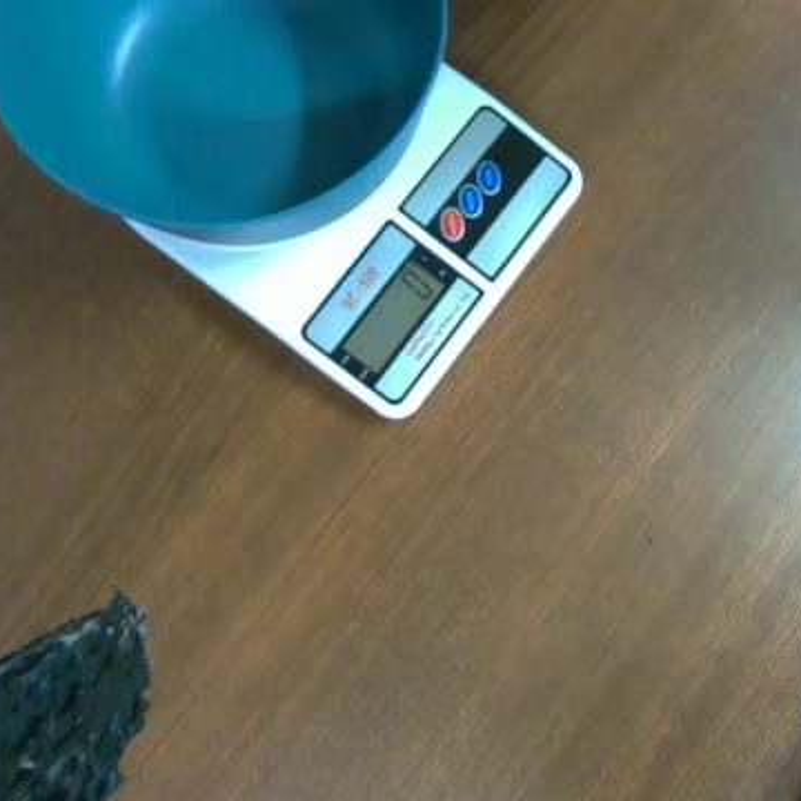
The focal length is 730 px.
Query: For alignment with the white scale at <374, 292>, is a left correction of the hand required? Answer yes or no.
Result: Yes
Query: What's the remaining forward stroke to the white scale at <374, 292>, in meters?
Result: Around 0.249 meters forward.
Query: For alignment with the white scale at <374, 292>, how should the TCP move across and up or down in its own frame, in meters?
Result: The gripper should go 0.054 meters left and 0.029 meters down.
